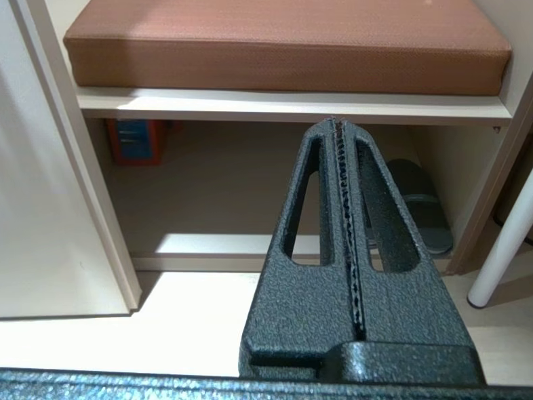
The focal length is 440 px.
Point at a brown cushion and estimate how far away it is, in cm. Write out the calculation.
Position in the image: (205, 17)
Endpoints: (78, 16), (493, 25)
Span in the image = sqrt((493 - 78)^2 + (25 - 16)^2) = 415 px
True span ≈ 68.2 cm
Depth = focal length * true span / span in the image = 440 * 68.2 / 415 = 72.3 cm
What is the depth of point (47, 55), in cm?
52.1
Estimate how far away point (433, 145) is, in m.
1.046
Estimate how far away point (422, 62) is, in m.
0.689
